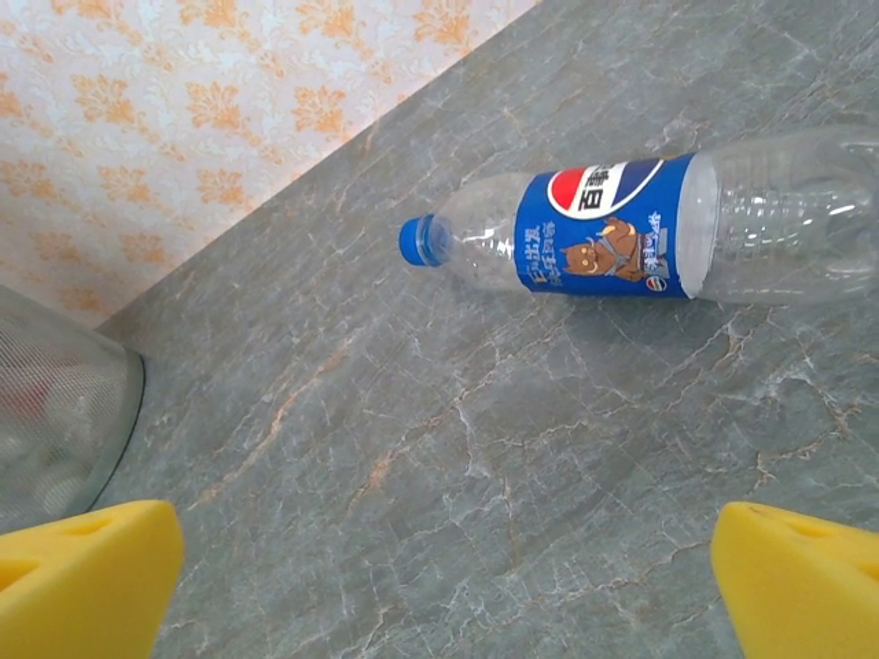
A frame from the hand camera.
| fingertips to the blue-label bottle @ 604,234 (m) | 0.166 |
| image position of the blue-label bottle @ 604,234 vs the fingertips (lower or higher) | higher |
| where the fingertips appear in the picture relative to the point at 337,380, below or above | below |
